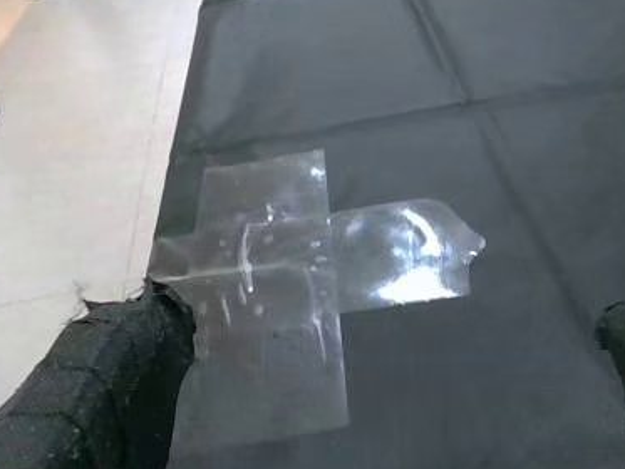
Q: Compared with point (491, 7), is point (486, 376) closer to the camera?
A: yes
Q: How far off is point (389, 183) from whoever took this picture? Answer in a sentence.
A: Point (389, 183) sits about 12.3 inches away.
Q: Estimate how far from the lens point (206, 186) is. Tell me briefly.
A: Close to 12.9 inches.
